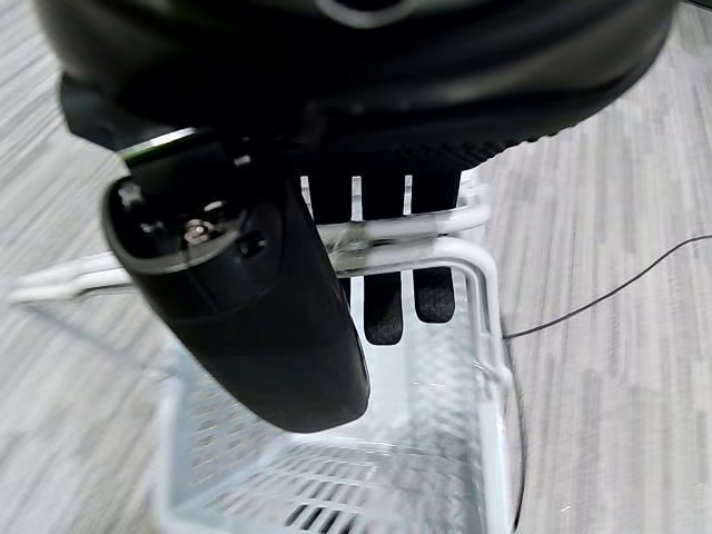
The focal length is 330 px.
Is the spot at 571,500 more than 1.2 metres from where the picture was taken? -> No.
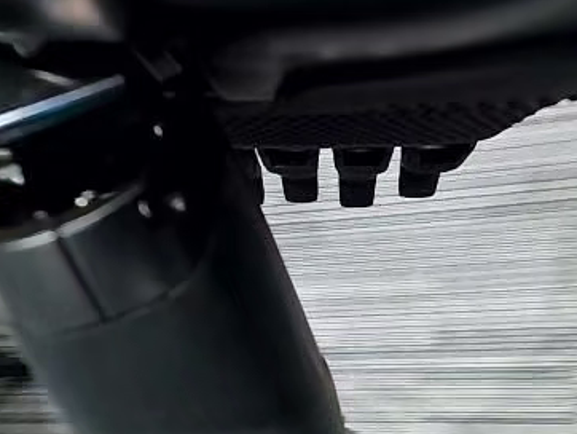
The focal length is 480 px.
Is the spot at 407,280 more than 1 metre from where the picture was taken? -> No.
